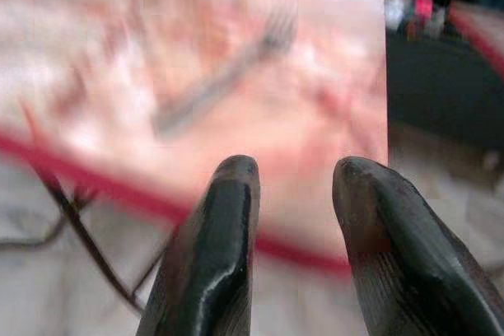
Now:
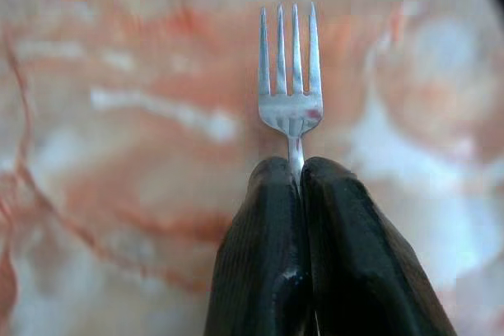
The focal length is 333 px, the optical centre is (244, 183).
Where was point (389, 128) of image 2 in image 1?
[309, 54]
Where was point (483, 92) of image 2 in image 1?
[359, 58]
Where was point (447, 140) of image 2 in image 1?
[334, 62]
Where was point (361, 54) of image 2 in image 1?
[308, 38]
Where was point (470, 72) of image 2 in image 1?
[357, 53]
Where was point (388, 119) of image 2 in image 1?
[310, 52]
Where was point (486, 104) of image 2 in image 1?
[358, 60]
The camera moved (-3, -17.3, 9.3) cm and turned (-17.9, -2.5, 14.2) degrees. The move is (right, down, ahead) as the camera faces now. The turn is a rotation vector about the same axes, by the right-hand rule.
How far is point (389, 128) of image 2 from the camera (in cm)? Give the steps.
In image 1: (309, 54)
Lens distortion: small
Corrected for the turn = (309, 54) rotated by (17.9, 2.5, -14.2) degrees = (284, -106)
Disparity in y = -106 - 128 = -234 px
Pixels from centre = -106 - 183 = -289 px
Depth = (focal length · move down - pixels from centre · move ahead) / disparity = (333 · (-17.3) - (-289) · 9.3) / (-234) = (-5760.9 - (-2687.7)) / (-234) = -3073.2 / (-234) = 13.1 cm
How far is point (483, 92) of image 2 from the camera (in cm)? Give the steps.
In image 1: (359, 58)
Lens distortion: small
Corrected for the turn = (359, 58) rotated by (17.9, 2.5, -14.2) degrees = (345, -119)
Disparity in y = -119 - 92 = -211 px
Pixels from centre = -119 - 183 = -302 px
Depth = (focal length · move down - pixels from centre · move ahead) / disparity = (333 · (-17.3) - (-302) · 9.3) / (-211) = (-5760.9 - (-2808.6)) / (-211) = -2952.3 / (-211) = 14.0 cm
